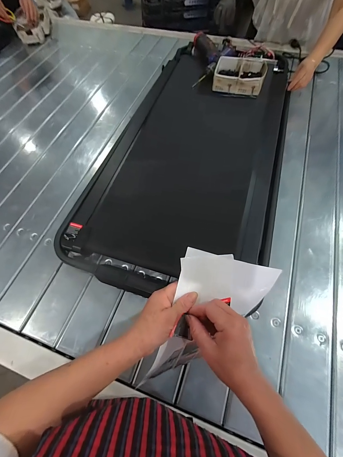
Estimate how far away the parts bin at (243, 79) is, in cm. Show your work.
Edge pixels: (213, 77), (265, 77)
Physical size ≈ 19.6 cm
Apparent size = 265 - 213 = 52 px
Focal length ≈ 220 px
Distance = focal length * physical size / apparent size = 220 * 19.6 / 52 = 82.9 cm
